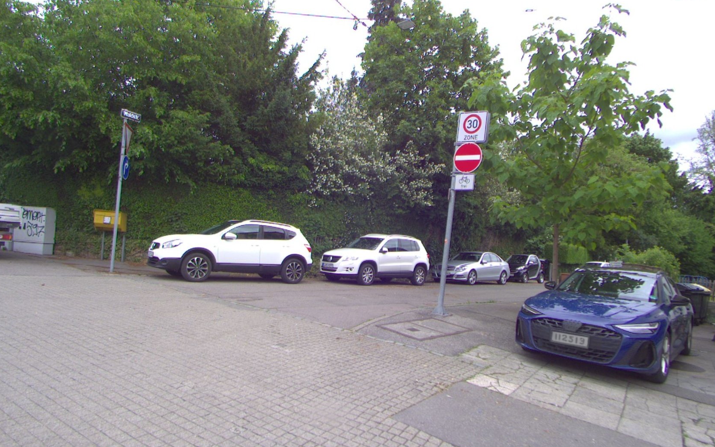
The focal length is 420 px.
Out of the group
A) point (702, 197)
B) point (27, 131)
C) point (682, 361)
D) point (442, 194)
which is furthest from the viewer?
point (702, 197)

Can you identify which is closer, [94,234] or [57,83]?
[57,83]

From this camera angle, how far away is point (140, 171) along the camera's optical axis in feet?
43.3

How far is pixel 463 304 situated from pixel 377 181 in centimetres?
652

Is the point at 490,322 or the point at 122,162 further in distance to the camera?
the point at 122,162

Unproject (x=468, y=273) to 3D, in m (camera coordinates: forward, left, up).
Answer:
(16.94, -4.46, -1.92)

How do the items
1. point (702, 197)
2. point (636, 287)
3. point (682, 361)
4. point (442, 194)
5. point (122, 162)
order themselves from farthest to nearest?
1. point (702, 197)
2. point (442, 194)
3. point (122, 162)
4. point (636, 287)
5. point (682, 361)

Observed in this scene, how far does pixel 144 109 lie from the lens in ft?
42.6

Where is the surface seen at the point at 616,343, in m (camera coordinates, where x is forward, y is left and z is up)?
(5.11, -3.18, -1.41)

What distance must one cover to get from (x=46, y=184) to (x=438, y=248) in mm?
14851

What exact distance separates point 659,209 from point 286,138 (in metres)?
34.9

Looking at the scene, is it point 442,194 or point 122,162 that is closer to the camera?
point 122,162

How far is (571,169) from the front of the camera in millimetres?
8428

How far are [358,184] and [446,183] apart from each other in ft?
11.8

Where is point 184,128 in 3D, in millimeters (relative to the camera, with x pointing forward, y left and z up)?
(12133, 4860, 2563)

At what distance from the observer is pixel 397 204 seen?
1641 cm

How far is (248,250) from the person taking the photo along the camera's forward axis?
430 inches

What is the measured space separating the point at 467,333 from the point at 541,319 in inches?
62.6

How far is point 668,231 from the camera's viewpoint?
36.4 meters

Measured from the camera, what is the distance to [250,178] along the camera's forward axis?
45.3ft

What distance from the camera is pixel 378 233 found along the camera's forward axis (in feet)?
54.2

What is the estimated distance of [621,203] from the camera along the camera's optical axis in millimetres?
7769

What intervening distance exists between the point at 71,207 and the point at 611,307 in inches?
585
